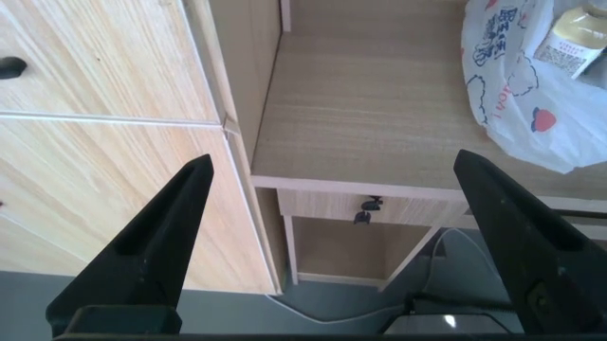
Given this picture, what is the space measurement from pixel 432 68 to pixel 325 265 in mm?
630

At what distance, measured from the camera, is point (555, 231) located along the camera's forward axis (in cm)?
8.9

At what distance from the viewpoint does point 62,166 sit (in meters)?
0.388

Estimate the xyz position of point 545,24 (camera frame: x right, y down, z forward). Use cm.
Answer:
(30.3, -19.4, 39.1)

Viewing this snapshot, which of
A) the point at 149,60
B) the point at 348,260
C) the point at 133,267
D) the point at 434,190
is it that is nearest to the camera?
the point at 133,267

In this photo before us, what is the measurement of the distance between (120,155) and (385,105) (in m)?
0.368

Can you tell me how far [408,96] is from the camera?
49.5 centimetres

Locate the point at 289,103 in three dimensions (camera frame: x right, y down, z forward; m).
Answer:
(-0.023, -0.114, 0.480)

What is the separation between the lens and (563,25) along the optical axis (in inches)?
14.93

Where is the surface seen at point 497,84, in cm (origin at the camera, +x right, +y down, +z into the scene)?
(25.2, -12.2, 40.8)

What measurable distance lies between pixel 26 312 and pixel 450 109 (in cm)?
134.2

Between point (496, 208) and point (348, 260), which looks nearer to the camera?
point (496, 208)

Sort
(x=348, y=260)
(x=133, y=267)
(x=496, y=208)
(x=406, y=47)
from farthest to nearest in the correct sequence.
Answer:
1. (x=348, y=260)
2. (x=406, y=47)
3. (x=496, y=208)
4. (x=133, y=267)

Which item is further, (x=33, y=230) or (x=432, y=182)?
(x=33, y=230)

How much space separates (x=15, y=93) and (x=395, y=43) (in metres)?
0.547

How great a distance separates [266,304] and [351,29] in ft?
2.673

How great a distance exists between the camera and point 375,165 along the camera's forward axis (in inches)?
16.52

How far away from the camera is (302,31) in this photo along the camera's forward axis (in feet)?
1.913

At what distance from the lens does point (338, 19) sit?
0.612 meters

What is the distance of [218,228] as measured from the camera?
52.9 centimetres

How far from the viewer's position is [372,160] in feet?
1.390

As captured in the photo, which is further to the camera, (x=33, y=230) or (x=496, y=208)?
(x=33, y=230)

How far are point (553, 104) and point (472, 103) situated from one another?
0.348 ft
